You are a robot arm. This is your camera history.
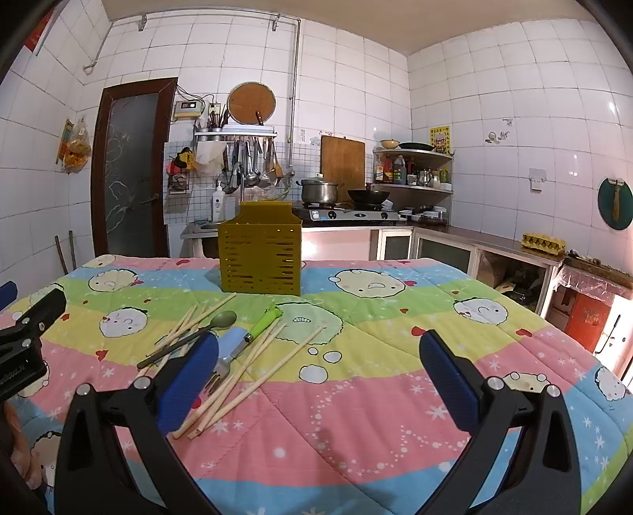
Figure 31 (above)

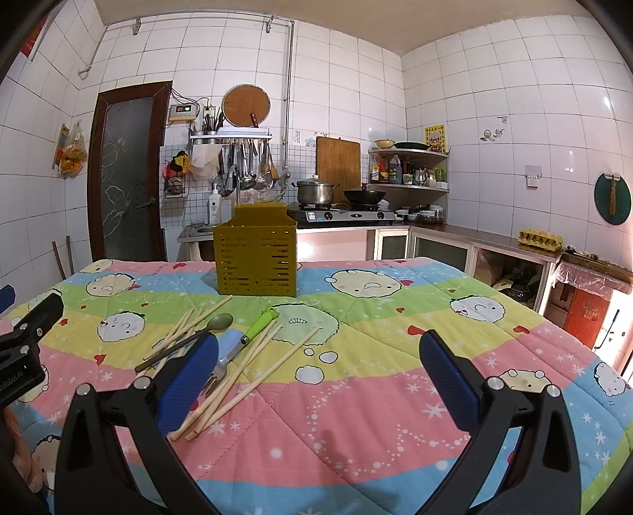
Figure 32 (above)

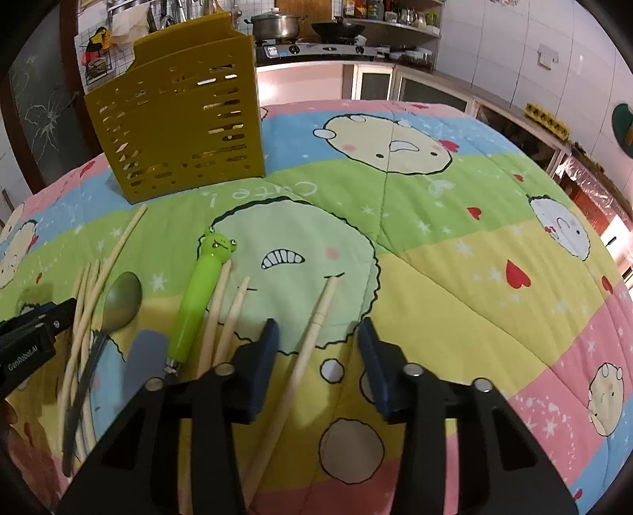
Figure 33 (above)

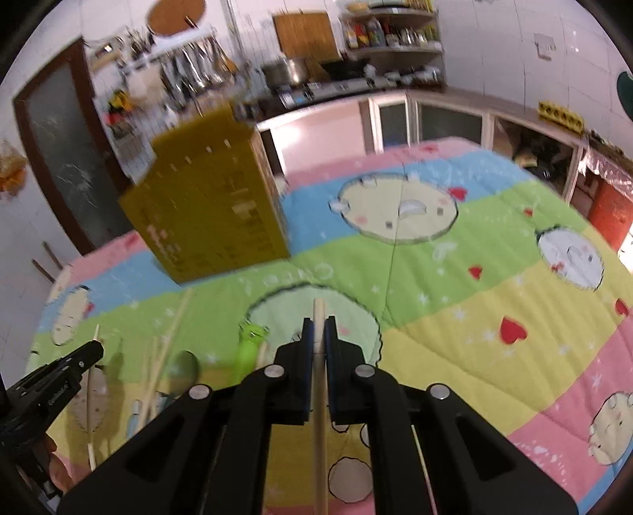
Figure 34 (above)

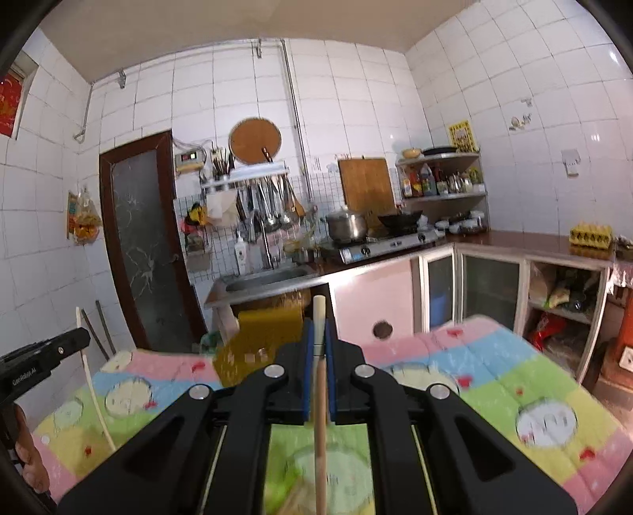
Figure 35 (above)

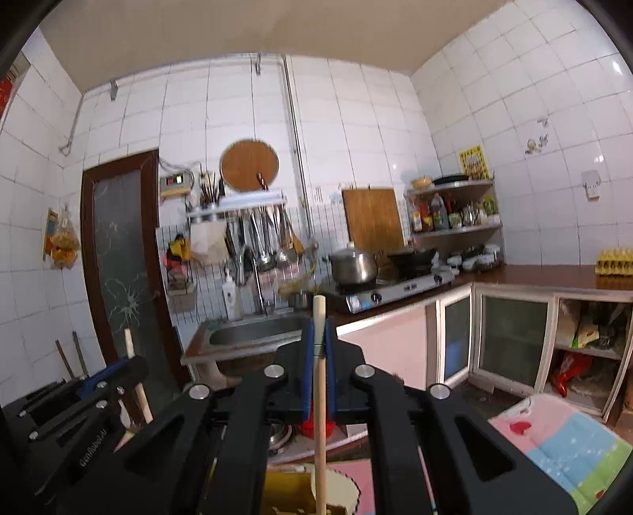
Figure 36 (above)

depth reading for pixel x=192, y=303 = 4.3 ft.
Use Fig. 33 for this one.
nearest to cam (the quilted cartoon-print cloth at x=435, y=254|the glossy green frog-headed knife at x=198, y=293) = The glossy green frog-headed knife.
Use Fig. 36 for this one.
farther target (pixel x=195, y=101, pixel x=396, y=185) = Pixel x=396, y=185.
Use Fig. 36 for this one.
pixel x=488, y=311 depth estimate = 3.8 ft.
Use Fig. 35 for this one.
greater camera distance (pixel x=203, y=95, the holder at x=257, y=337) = Pixel x=203, y=95.
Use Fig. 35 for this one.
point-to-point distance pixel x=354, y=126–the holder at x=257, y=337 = 6.2 ft.
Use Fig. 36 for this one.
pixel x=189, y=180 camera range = 4.1 ft.
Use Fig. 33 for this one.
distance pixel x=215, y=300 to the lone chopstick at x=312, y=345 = 0.2 ft.
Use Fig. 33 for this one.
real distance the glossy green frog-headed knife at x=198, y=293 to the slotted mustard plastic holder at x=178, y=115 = 0.5 ft.
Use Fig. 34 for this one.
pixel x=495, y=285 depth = 0.6 ft.
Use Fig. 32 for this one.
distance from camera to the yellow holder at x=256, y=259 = 1.4 ft.
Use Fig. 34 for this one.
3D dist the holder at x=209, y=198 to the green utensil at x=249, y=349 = 0.4 ft.
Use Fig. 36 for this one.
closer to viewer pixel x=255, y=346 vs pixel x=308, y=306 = Pixel x=255, y=346.
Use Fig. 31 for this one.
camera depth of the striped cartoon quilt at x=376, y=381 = 0.7 ft.
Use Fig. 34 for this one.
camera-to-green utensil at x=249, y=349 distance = 0.6 ft.
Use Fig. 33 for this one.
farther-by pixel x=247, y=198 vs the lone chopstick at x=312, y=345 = 0.2 ft.
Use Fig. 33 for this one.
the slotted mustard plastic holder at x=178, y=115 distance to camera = 0.5 ft.
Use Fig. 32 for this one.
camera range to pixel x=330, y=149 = 6.2 ft.
